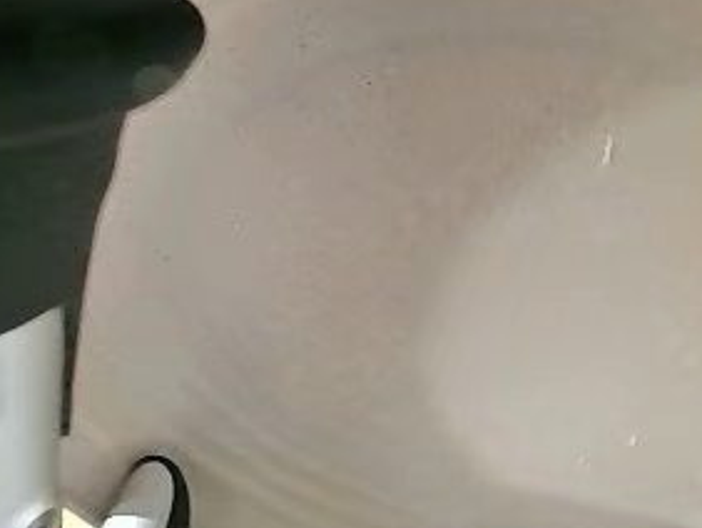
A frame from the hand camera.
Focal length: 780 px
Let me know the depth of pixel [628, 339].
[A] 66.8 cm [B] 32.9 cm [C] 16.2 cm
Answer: C
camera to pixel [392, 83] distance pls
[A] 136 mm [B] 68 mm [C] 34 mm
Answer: A
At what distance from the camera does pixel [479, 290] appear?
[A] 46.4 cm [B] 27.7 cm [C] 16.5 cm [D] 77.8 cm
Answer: C
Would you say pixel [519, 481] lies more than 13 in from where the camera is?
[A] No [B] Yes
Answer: A
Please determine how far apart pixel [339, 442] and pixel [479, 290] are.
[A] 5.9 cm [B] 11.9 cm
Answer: A
